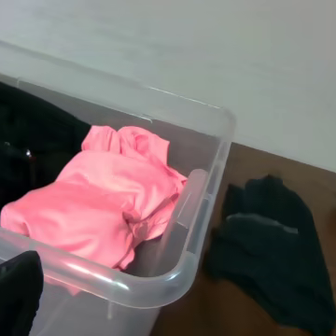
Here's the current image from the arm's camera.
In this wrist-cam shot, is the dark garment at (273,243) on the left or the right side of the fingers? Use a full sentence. With the gripper as reference, the dark garment at (273,243) sits to the right.
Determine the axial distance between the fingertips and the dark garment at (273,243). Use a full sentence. For the fingertips to be even with the dark garment at (273,243), the arm must advance 0.191 m.
